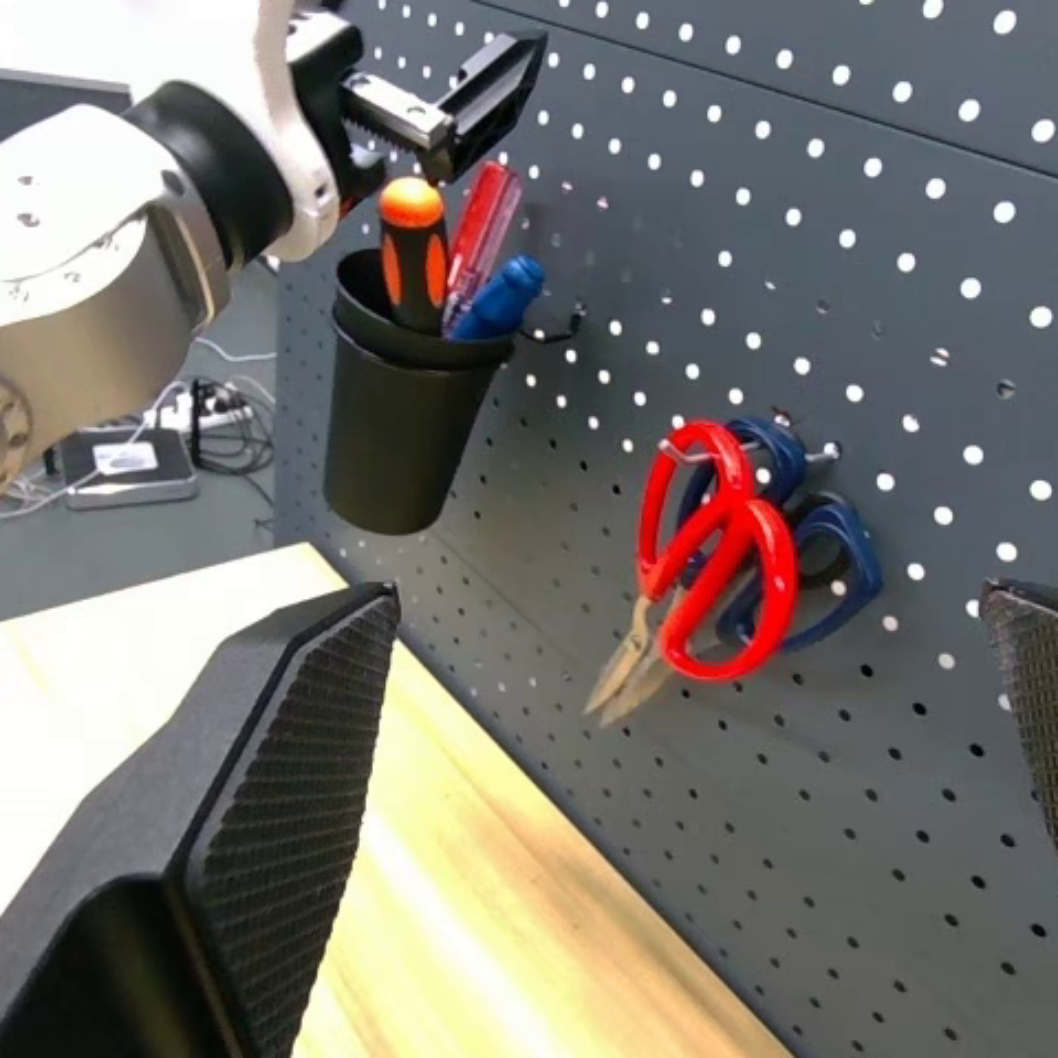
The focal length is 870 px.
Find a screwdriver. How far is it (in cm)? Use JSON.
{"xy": [408, 203], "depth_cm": 32.3}
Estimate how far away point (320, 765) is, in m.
0.079
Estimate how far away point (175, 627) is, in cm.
58.6
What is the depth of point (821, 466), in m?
0.320
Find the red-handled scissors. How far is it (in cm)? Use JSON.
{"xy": [748, 523], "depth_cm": 31.0}
